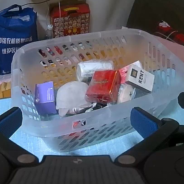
Does the red box at pixel (103, 85) surpass 5 inches in width?
=> no
Which object lies further away from the lens, the blue bag at pixel (14, 38) or the purple box at pixel (44, 95)?
=> the blue bag
What's the as-the-crow-flies distance from the purple box at pixel (44, 95) to the red box at pixel (103, 85)?
=> approximately 4.3 inches
